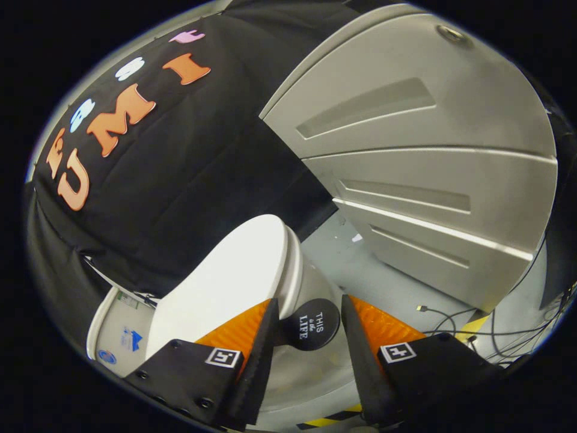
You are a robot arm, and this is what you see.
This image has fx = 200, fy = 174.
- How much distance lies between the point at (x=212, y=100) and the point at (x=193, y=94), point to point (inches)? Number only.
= 4.8
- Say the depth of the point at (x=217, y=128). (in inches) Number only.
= 32.9
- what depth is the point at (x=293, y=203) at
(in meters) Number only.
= 1.158
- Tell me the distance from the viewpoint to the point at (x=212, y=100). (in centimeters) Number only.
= 76.2
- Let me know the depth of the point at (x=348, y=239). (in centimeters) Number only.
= 80.5
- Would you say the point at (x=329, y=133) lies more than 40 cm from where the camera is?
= no
